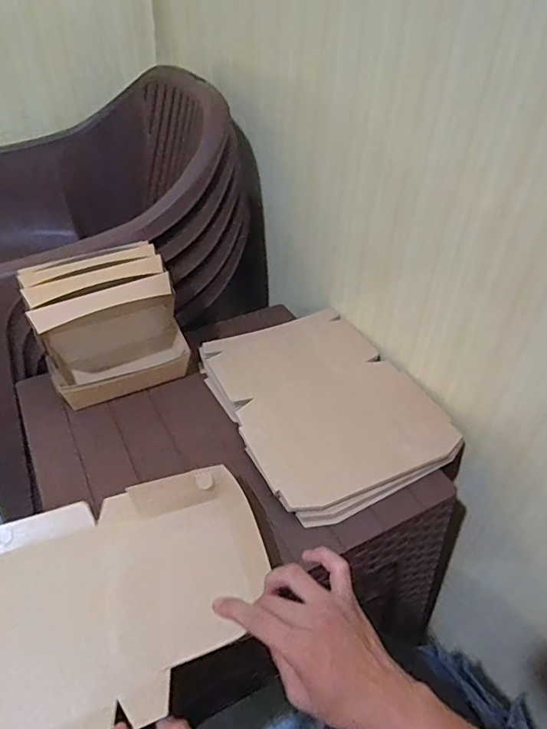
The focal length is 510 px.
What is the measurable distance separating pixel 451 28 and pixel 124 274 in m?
0.474

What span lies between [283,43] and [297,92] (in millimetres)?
75

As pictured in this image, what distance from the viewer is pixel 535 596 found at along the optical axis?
65.9 centimetres

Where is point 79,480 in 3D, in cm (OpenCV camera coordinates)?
(-23.5, 14.1, 62.2)

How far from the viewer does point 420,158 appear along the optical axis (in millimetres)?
597

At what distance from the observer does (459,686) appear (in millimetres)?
560

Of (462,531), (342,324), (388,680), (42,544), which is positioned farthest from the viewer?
(342,324)

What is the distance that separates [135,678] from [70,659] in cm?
6.5

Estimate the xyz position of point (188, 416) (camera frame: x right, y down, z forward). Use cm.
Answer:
(-11.6, 7.2, 70.0)

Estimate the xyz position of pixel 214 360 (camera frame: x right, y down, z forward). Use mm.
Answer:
(-88, -6, 758)

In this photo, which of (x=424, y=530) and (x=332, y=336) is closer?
(x=424, y=530)

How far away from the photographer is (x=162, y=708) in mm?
434

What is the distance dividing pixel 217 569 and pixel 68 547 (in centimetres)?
16.5

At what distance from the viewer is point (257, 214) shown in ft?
3.143

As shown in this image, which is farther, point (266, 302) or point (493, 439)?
point (266, 302)

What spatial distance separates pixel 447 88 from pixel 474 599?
68.3cm

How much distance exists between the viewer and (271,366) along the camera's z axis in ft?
2.445

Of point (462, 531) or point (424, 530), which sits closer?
point (424, 530)

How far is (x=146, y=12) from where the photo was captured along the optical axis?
43.35 inches

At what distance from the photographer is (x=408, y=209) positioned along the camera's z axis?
0.639 metres

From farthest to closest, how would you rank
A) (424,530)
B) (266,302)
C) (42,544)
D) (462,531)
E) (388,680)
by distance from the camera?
1. (266,302)
2. (462,531)
3. (424,530)
4. (42,544)
5. (388,680)

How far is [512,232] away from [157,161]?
0.744 m

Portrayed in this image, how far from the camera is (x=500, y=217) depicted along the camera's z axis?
0.529 metres
